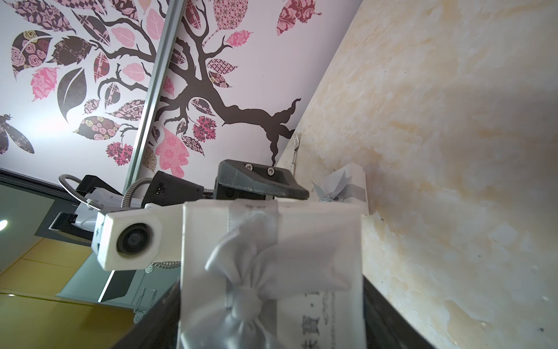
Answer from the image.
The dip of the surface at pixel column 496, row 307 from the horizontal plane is 0°.
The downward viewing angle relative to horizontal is 22°.
